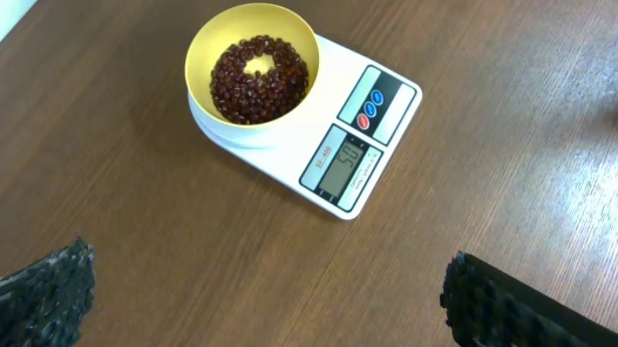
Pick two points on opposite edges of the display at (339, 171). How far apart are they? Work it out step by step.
Physical size ≈ 5.0 cm
Edges: (328, 191), (355, 146)
Apparent size = √((355 - 328)² + (191 - 146)²) = 52 px
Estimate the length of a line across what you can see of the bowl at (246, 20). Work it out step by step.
Physical size ≈ 12.0 cm
Edges: (185, 77), (319, 59)
Apparent size = √((319 - 185)² + (77 - 59)²) = 135 px
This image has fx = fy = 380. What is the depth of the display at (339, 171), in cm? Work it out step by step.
Depth = focal length · physical size / apparent size = 380 · 5.0 / 52 = 36.5 cm
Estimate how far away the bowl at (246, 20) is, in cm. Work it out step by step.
Depth = focal length · physical size / apparent size = 380 · 12.0 / 135 = 33.8 cm
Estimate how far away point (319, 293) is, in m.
0.34
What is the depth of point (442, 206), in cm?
35.3
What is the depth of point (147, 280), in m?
0.36
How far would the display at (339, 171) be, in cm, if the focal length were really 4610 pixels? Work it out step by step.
Depth = focal length · physical size / apparent size = 4610 · 5.0 / 52 = 443.3 cm
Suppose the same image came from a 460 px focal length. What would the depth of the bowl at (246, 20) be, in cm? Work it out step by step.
Depth = focal length · physical size / apparent size = 460 · 12.0 / 135 = 40.9 cm
